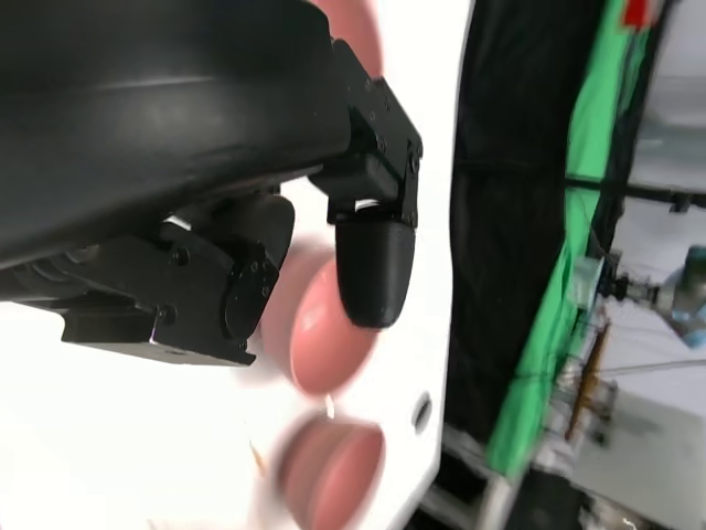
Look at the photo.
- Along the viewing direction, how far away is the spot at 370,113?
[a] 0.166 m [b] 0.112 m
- b
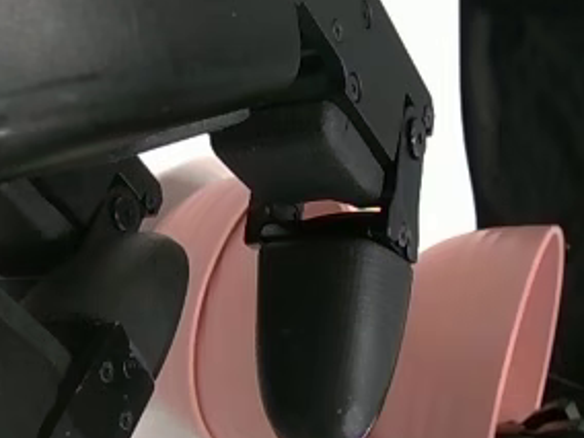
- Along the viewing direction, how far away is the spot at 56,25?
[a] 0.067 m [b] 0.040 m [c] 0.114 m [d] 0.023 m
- a
